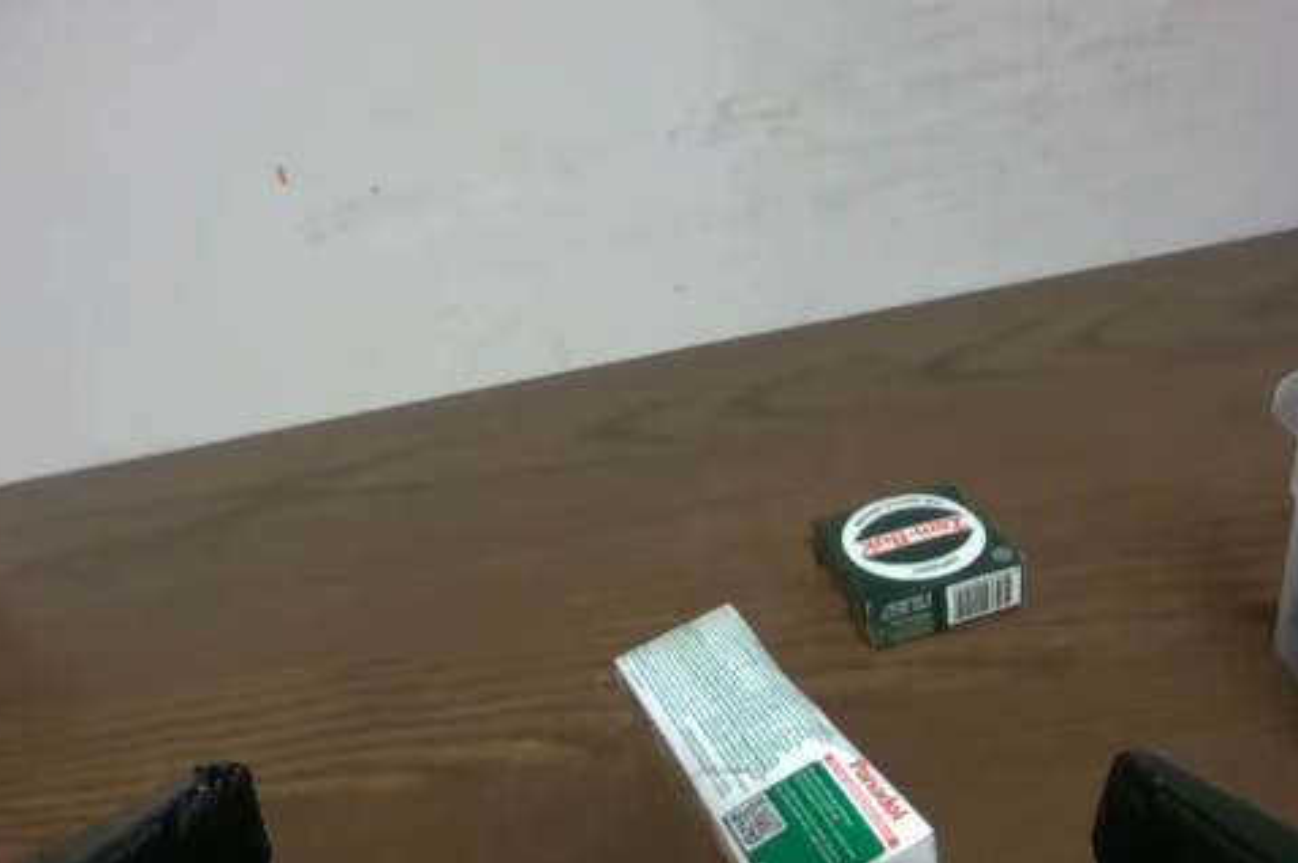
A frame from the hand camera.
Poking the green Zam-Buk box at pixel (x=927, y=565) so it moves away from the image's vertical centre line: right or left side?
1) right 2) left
2
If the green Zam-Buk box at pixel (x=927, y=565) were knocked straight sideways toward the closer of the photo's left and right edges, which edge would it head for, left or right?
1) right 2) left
1
